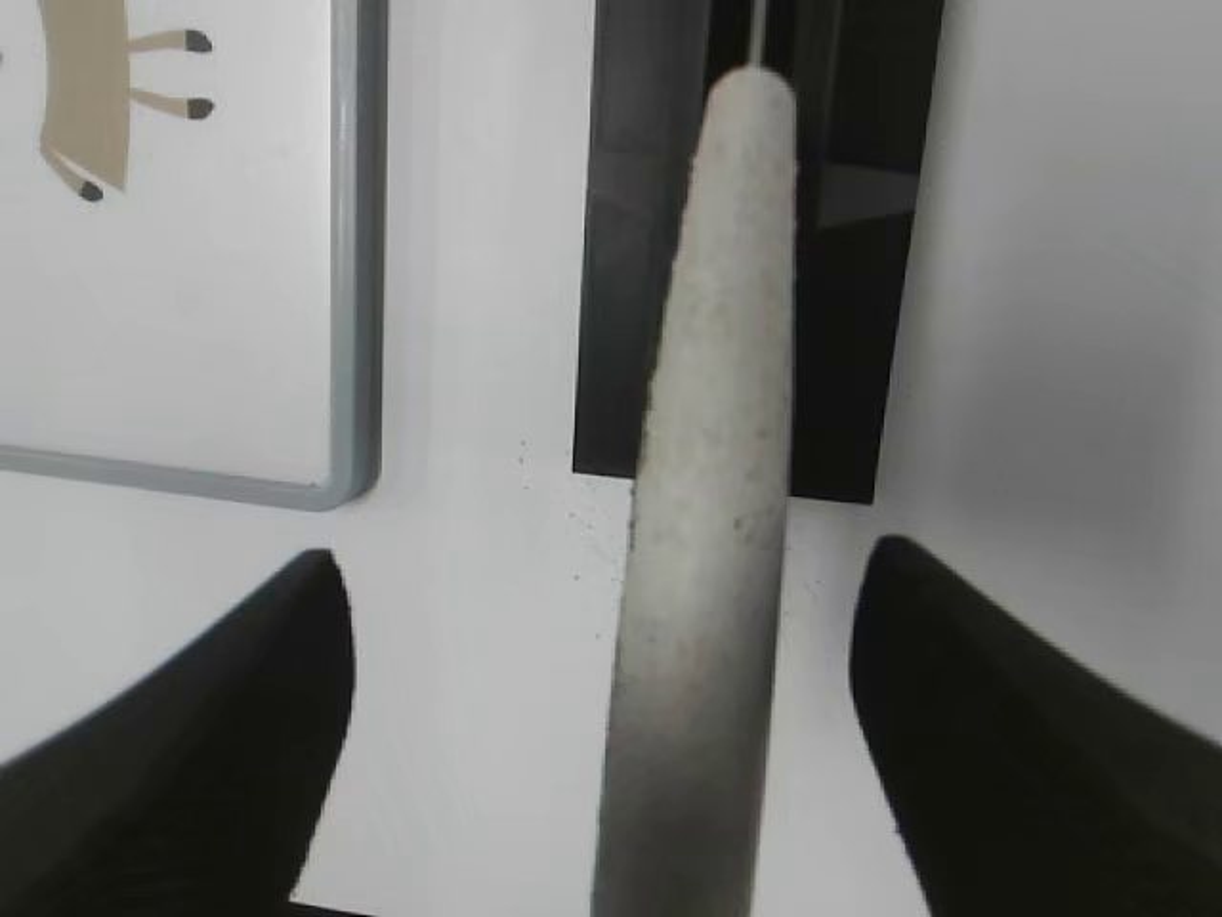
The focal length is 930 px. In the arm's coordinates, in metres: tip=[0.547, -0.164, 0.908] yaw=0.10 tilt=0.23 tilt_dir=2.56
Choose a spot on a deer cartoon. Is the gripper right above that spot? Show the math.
Deer cartoon: pixel (90, 94)
Where the gripper would land: (686, 385)
Error right in the image: about -0.154 m
Error up in the image: about 0.072 m
Image right, in the arm's axes = (cos(yaw), sin(yaw)) = (cos(0.10), sin(0.10)) = (0.995, 0.100)
Image up, in the arm's axes = (-sin(yaw), cos(yaw)) = (-0.100, 0.995)
Move = error right * image right + error up * image up = -0.154 * (0.995, 0.100) + 0.072 * (-0.100, 0.995) = (-0.160, 0.056) m
Target = tip + move = (0.547, -0.164) + (-0.160, 0.056) = (0.387, -0.108) m
Length of the move = sqrt((-0.160)^2 + 0.056^2) = 0.170 m
Lined up (within 0.02 m)? 0.170 >= 0.02, so no
